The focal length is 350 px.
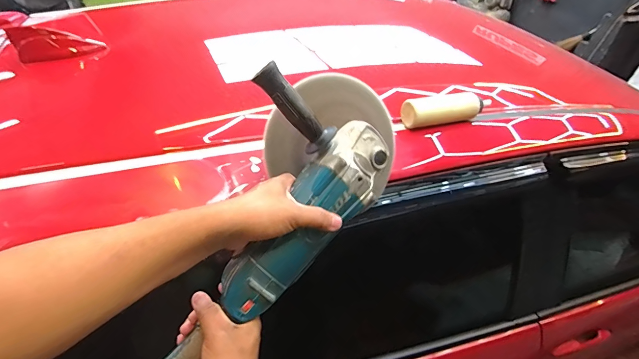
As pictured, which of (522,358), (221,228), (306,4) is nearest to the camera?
(221,228)

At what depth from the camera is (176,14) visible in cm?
128.4

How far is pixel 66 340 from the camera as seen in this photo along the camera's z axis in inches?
11.54

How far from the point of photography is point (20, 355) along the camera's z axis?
264 mm

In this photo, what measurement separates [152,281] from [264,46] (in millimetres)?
1369

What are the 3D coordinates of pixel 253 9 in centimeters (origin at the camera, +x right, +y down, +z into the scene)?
(-26.5, -68.2, 140.8)

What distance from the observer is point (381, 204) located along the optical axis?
624mm

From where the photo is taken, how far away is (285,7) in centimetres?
144.5

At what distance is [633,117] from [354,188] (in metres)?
1.128

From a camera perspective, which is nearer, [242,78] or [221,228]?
[221,228]

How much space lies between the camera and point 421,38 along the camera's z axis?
1.598 m

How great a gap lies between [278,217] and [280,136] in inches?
6.83

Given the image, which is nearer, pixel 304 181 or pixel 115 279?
pixel 115 279

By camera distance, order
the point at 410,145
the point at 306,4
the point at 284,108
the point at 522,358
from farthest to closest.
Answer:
the point at 306,4 → the point at 522,358 → the point at 410,145 → the point at 284,108

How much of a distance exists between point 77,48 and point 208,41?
25.70 inches

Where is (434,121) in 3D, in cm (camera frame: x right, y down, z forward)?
(22.2, -11.2, 67.5)

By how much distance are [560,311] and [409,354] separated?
51.1 centimetres

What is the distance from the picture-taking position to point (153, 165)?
1.919ft

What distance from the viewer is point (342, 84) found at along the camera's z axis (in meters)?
0.538

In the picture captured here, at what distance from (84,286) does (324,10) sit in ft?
4.882

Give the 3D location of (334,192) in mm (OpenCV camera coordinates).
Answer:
(19, 16, 436)

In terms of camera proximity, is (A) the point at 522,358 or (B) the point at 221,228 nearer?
(B) the point at 221,228

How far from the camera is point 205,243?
1.182 ft
